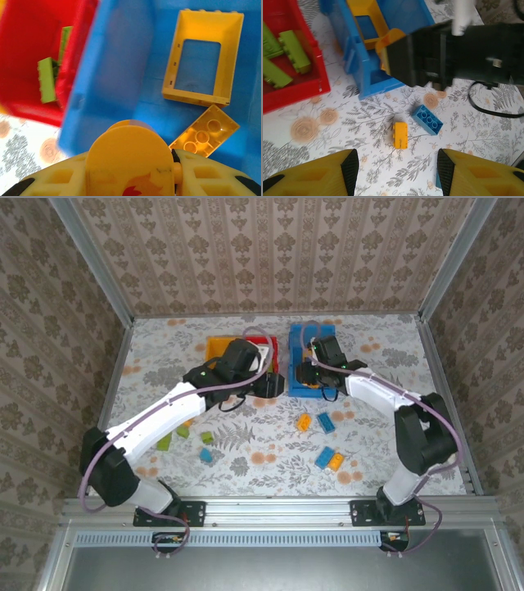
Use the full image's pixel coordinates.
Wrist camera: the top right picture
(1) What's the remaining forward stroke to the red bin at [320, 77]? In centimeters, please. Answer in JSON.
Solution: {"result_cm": 16.2}
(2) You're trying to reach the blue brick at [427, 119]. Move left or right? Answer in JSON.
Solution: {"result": "right"}
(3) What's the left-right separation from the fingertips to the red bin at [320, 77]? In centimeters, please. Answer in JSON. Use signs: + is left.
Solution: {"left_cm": 11.7}
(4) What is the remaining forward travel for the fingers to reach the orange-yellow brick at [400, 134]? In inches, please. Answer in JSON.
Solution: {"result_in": 6.3}
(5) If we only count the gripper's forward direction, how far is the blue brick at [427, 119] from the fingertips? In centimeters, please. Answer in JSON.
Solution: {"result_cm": 20.8}
